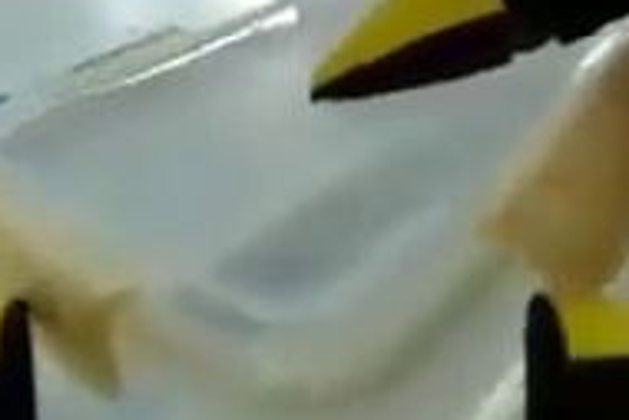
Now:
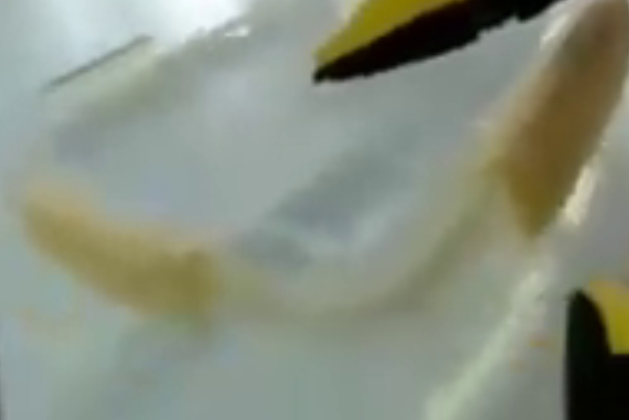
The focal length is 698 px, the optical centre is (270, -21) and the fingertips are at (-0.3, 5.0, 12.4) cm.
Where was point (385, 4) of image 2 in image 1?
[399, 16]
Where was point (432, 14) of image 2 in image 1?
[456, 30]
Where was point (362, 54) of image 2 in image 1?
[371, 71]
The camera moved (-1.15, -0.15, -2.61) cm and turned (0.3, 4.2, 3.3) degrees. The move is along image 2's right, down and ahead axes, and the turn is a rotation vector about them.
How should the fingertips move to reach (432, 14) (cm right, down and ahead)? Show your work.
Match in image 1: (456, 30)
Lens distortion: small
Without the rotation = (456, 30) rotated by (-0.3, -4.2, -3.3) degrees = (405, 24)
Disparity in x = 405 - 432 = -27 px
Pixels from centre = 405 - 270 = 135 px
Depth = (focal length * move right - pixels from centre * move ahead) / disparity = (698 * (-1.15) - 135 * (-2.61)) / (-27) = (-802.7 - (-352.35)) / (-27) = -450.35 / (-27) = 16.7 cm
Right of the camera = (x - centre x) * depth / focal length = (432 - 270) * 16.7 / 698 = 3.9 cm
Down from the camera = (y - centre y) * depth / focal length = (14 - (-21)) * 16.7 / 698 = 0.8 cm
From the fingertips = (right, down, depth) - fingertips = (3.9, 0.8, 16.7) - (-0.3, 5.0, 12.4) = (4.2, -4.2, 4.3) cm
Between the fingers? no
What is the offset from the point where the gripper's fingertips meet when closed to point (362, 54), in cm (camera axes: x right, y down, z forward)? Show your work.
Match in image 1: (371, 71)
Lens distortion: small
Without the rotation = (371, 71) rotated by (-0.3, -4.2, -3.3) degrees = (324, 69)
Disparity in x = 324 - 362 = -38 px
Pixels from centre = 324 - 270 = 54 px
Depth = (focal length * move right - pixels from centre * move ahead) / disparity = (698 * (-1.15) - 54 * (-2.61)) / (-38) = (-802.7 - (-140.94)) / (-38) = -661.76 / (-38) = 17.4 cm
Right of the camera = (x - centre x) * depth / focal length = (362 - 270) * 17.4 / 698 = 2.3 cm
Down from the camera = (y - centre y) * depth / focal length = (54 - (-21)) * 17.4 / 698 = 1.9 cm
From the fingertips = (right, down, depth) - fingertips = (2.3, 1.9, 17.4) - (-0.3, 5.0, 12.4) = (2.6, -3.1, 5.0) cm
Between the fingers? no
